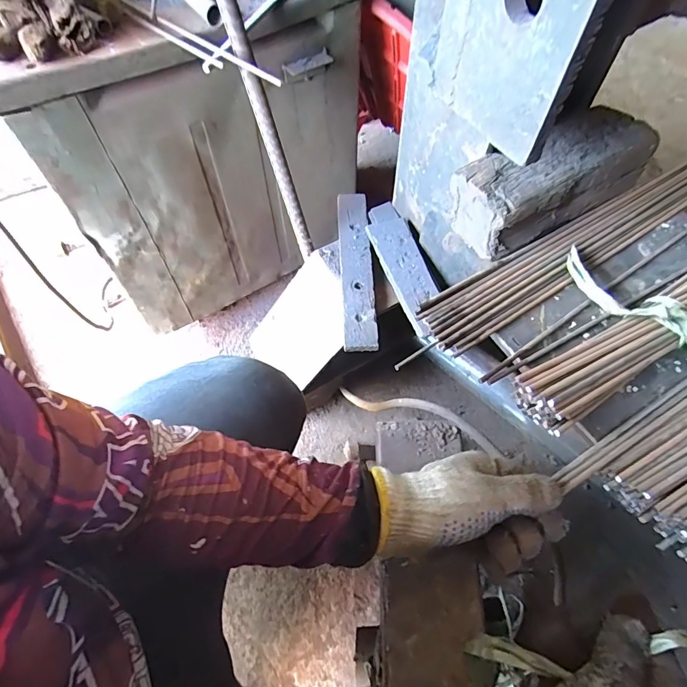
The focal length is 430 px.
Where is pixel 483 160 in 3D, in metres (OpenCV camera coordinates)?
(0.153, -0.200, 0.465)

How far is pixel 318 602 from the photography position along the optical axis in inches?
26.26

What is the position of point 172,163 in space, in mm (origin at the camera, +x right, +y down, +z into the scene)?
(-237, -249, 589)

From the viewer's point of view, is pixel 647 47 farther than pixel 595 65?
Yes

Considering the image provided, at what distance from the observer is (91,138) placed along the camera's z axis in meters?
0.52

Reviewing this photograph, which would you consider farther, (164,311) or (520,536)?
(164,311)

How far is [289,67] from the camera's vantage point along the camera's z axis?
60.4 centimetres

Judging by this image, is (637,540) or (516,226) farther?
(637,540)

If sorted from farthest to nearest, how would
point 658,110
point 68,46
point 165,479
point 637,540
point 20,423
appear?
point 658,110 → point 637,540 → point 68,46 → point 165,479 → point 20,423

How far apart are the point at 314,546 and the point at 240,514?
6.1cm

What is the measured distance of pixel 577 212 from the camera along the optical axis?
0.50 m

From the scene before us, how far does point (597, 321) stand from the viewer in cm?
43.4

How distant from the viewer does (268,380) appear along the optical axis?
1.568 ft

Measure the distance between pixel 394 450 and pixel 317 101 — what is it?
1.814 ft

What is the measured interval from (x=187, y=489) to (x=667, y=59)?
1892mm

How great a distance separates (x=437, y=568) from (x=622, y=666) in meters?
0.18

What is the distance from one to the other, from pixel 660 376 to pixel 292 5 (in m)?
0.62

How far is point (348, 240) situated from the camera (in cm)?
67.7

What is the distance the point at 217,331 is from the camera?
0.91 meters

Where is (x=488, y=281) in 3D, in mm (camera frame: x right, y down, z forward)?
(150, -65, 442)

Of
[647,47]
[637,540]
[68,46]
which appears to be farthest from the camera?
[647,47]

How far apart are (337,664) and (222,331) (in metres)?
0.62

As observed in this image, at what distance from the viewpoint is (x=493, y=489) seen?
315 millimetres
